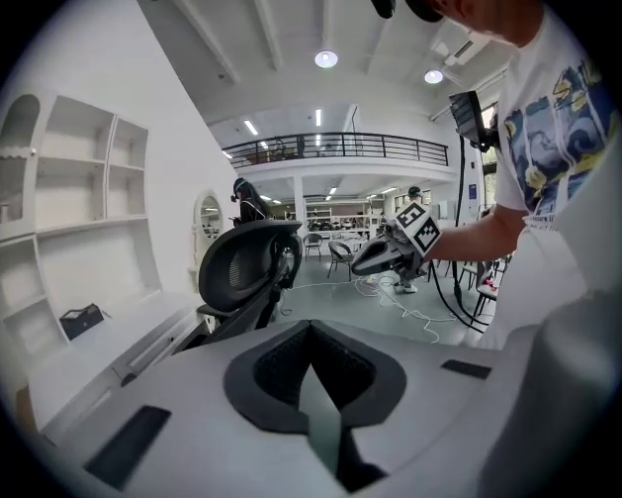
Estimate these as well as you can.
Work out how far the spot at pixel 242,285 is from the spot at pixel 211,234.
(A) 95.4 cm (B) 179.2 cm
B
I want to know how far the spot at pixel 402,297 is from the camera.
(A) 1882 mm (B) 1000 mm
A
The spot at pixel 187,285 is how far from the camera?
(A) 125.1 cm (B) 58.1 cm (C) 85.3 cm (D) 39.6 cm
A
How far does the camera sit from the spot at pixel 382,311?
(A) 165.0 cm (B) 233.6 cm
A
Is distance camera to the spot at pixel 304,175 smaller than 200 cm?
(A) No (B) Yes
A
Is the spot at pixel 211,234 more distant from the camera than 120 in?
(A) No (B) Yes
A
